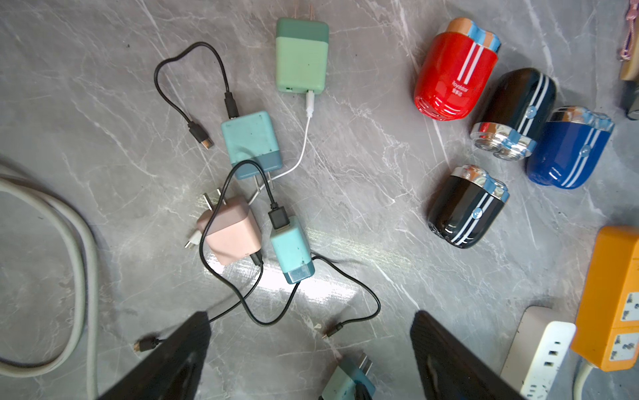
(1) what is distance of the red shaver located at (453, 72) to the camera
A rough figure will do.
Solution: 18 centimeters.
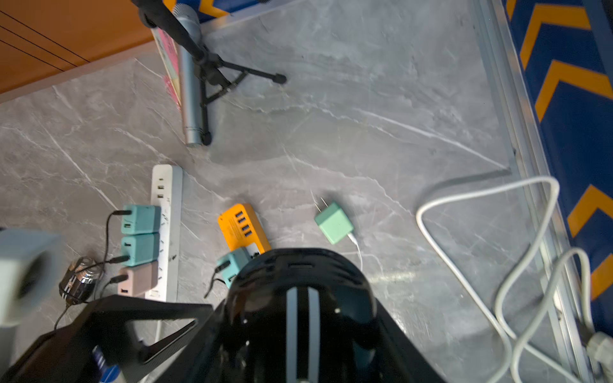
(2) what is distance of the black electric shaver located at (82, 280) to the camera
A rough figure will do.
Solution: 37 centimeters.
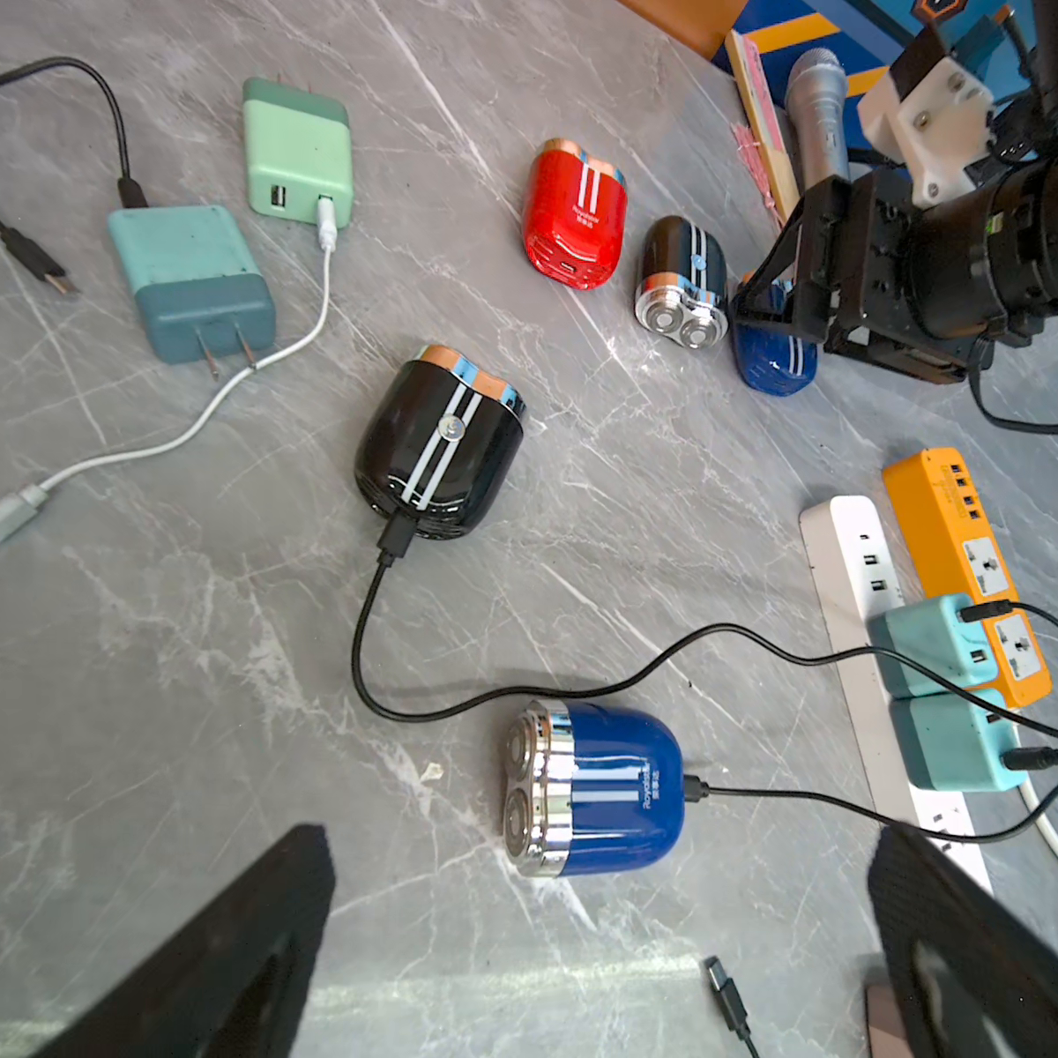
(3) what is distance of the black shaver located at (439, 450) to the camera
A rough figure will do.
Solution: 23 centimeters.
